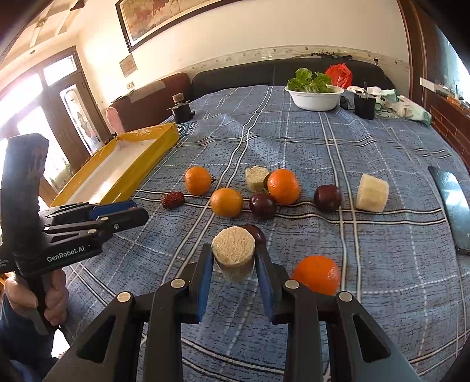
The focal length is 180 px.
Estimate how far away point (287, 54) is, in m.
1.171
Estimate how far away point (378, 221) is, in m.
0.141
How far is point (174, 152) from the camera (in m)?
0.358
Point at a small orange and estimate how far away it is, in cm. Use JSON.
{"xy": [198, 179], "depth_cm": 21.7}
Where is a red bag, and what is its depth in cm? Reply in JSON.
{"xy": [341, 76], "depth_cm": 68.9}
